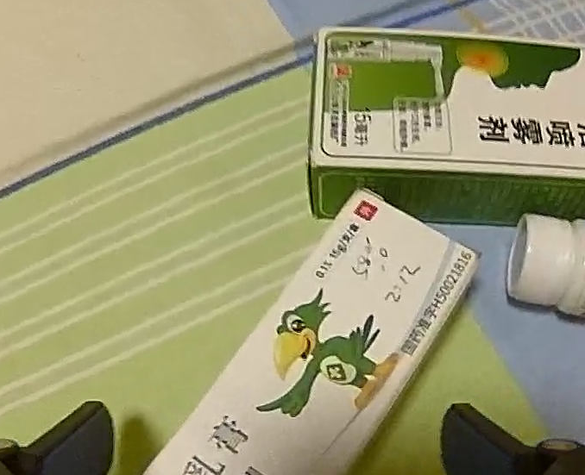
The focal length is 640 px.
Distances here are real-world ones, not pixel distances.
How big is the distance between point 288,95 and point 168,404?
0.367ft

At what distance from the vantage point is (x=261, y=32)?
0.233m

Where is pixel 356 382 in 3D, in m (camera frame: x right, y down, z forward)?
(0.015, 0.034, 0.151)

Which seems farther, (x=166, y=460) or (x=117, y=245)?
(x=117, y=245)

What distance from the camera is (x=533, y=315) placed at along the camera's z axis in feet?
0.601

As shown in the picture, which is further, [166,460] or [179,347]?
[179,347]

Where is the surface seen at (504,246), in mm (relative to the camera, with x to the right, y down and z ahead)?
(66, 3, 193)

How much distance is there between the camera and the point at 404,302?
0.523ft

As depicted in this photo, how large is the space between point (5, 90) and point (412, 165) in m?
0.157

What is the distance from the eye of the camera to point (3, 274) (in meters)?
0.195

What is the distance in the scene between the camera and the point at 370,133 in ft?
0.589

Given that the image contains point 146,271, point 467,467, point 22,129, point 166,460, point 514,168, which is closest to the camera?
point 467,467

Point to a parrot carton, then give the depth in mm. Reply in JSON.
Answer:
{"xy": [295, 382], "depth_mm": 151}

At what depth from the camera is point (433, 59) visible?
19.1 cm

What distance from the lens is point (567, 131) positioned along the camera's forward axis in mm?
177

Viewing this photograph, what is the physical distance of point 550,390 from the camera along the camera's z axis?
173mm

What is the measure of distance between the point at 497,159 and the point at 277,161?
7.2cm

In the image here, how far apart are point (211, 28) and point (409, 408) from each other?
0.155 meters
